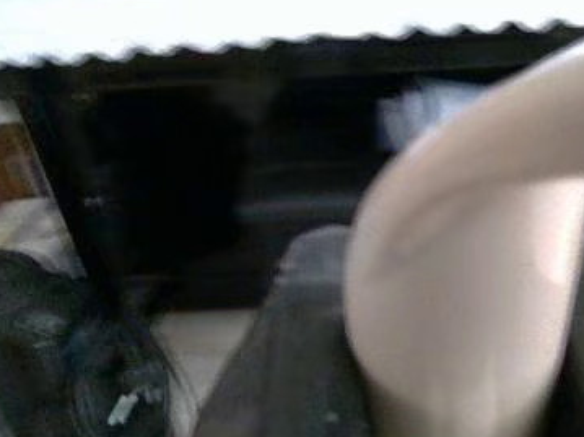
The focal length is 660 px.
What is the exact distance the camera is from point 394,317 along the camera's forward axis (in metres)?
0.059

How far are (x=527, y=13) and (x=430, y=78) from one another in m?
0.154

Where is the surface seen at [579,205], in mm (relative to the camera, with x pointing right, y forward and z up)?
(30, 67, 1)

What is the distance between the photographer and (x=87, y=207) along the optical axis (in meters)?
1.057

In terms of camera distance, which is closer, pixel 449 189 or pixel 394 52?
pixel 449 189

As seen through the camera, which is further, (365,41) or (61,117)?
(61,117)

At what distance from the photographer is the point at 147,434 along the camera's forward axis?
36.12 inches

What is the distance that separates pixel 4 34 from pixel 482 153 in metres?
0.887

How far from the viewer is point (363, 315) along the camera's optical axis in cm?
6.1

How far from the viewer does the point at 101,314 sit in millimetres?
891

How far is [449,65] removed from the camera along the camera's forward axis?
809 millimetres

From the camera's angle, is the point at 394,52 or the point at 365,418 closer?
the point at 365,418

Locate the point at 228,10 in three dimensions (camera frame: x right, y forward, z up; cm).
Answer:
(-7.2, 80.9, 24.6)

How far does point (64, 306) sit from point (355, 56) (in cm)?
47.9

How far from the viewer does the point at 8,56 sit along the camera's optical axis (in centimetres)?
85.5

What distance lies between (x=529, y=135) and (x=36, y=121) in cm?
99.6

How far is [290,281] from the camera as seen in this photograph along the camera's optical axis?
7.3 centimetres

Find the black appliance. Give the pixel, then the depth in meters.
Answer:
[18,397], 0.820 meters
